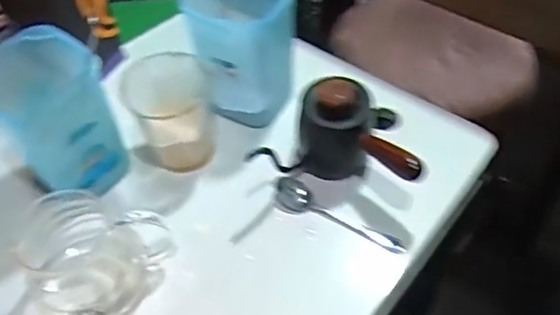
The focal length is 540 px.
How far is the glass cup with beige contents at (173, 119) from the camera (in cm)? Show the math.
Edges: (168, 52), (169, 170)
Real size across the view ≈ 12.5 cm
Apparent size = sqrt((169 - 168)^2 + (170 - 52)^2) = 118 px
Depth = focal length * real size / apparent size = 540 * 12.5 / 118 = 57.2 cm
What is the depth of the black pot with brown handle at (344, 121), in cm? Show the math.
Edges: (245, 159), (418, 159)
Real size across the view ≈ 17.2 cm
Apparent size = 418 - 245 = 173 px
Depth = focal length * real size / apparent size = 540 * 17.2 / 173 = 53.7 cm
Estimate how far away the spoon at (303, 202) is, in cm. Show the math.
Edges: (274, 195), (405, 248)
Real size across the view ≈ 13.7 cm
Apparent size = sqrt((405 - 274)^2 + (248 - 195)^2) = 141 px
Depth = focal length * real size / apparent size = 540 * 13.7 / 141 = 52.5 cm
